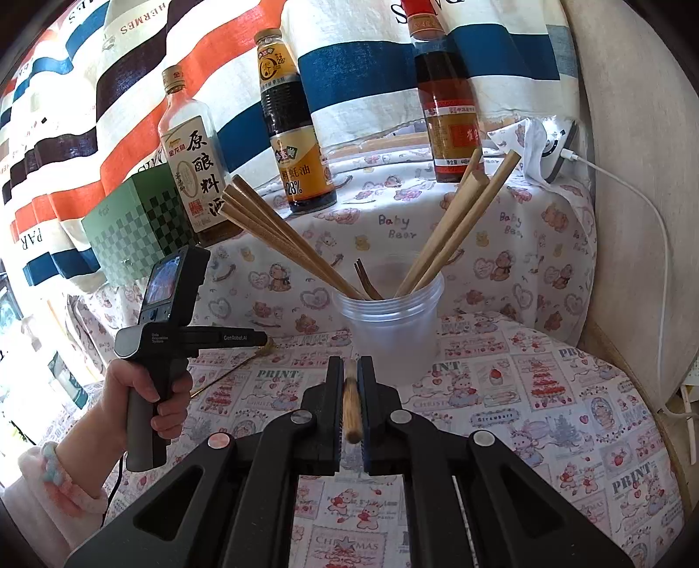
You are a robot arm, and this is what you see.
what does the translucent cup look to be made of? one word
plastic
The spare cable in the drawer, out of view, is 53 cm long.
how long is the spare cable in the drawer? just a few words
53 cm long
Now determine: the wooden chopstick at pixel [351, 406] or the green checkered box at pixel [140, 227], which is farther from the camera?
green checkered box
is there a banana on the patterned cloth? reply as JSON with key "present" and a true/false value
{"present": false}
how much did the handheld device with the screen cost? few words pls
can't tell from the photo
